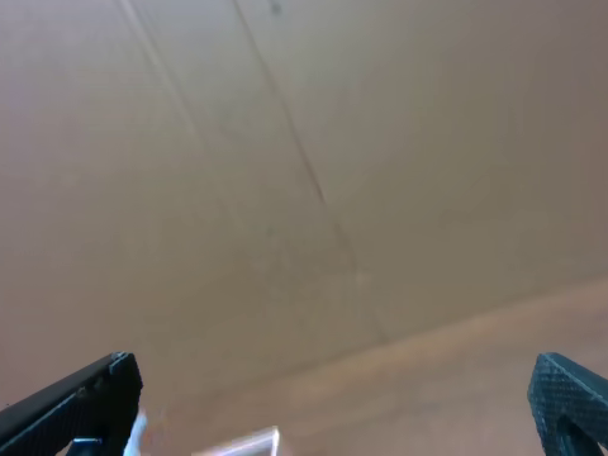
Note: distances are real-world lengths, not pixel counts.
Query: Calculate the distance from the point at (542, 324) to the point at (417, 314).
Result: 17.8 centimetres.
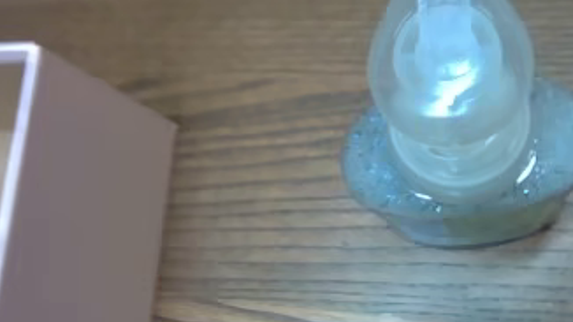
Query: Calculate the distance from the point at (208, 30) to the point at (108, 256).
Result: 14.0 centimetres.
